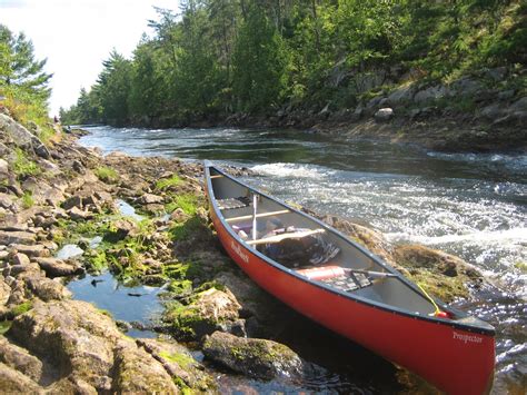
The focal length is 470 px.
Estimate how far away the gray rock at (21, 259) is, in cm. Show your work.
Endpoints: (12, 258), (29, 258)
Actual size ~ 25.5 cm
Size in the image = 29 - 12 = 17 px
Distance = focal length * actual size / size in the image = 470 * 25.5 / 17 = 705.0 cm
